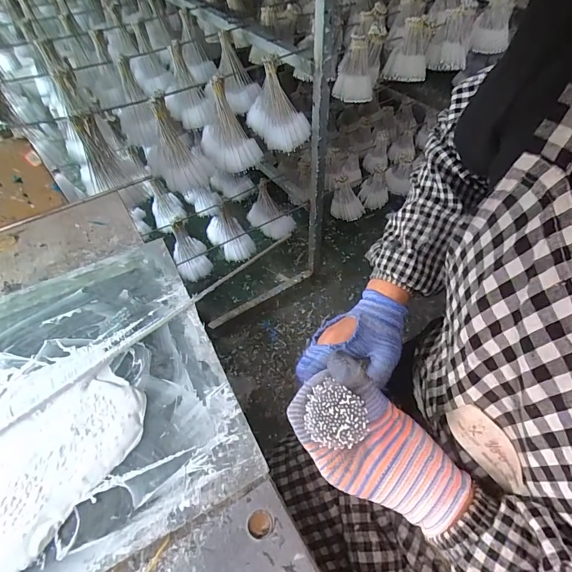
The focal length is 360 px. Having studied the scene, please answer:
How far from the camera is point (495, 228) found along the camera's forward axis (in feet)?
0.714

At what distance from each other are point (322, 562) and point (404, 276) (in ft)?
1.051

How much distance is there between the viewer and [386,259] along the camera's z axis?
0.416 metres

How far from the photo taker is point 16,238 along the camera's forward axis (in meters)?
0.528

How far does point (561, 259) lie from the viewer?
18.1 centimetres

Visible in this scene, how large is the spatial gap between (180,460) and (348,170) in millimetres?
1141

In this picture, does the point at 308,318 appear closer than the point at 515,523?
No

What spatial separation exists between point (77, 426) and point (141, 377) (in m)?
0.070

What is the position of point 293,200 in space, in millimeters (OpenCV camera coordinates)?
(24, -278, 1182)

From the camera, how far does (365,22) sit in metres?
0.985

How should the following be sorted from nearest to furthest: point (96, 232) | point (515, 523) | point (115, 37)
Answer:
1. point (515, 523)
2. point (96, 232)
3. point (115, 37)

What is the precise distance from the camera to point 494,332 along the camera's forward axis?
0.696 feet

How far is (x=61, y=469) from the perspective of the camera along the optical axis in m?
0.326

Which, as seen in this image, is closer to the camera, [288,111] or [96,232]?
[96,232]

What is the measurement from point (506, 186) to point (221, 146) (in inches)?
29.94

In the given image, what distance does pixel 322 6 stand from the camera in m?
0.725

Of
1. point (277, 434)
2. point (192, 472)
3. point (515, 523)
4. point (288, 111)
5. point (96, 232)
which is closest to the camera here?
point (515, 523)

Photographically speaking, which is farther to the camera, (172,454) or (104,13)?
(104,13)

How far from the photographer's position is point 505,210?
0.211 m

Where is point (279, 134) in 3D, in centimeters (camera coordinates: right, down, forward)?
(-1.7, -36.9, 88.7)

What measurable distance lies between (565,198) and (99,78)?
122.4cm

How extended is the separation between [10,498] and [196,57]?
47.09 inches

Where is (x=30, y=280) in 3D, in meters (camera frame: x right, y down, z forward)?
(-0.337, -0.007, 0.479)
